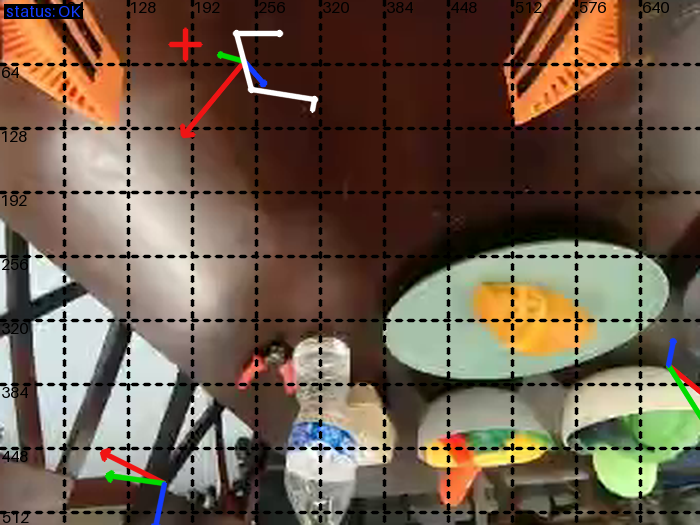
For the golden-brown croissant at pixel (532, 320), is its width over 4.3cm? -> Yep.
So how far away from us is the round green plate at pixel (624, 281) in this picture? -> 43.4cm.
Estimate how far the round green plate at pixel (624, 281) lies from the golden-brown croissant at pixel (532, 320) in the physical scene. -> 9.2cm.
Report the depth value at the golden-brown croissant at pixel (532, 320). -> 42.7cm.
